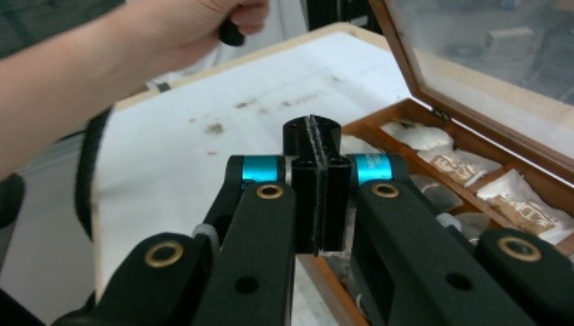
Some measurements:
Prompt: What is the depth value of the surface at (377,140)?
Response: 30.8 centimeters

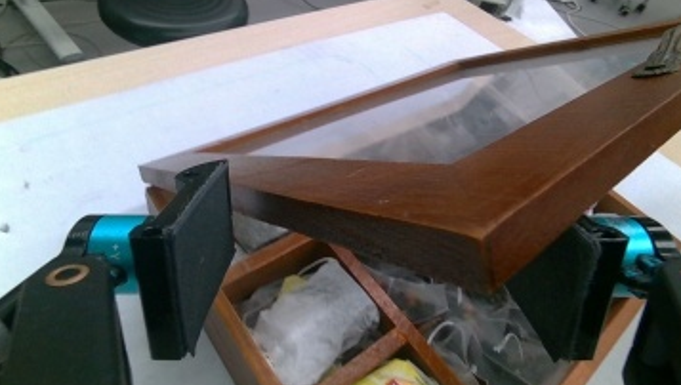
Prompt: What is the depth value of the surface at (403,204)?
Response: 6.8 centimeters

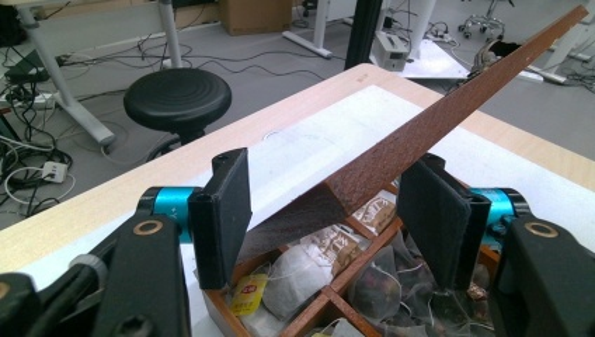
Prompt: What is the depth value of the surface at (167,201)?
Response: 8.0 centimeters

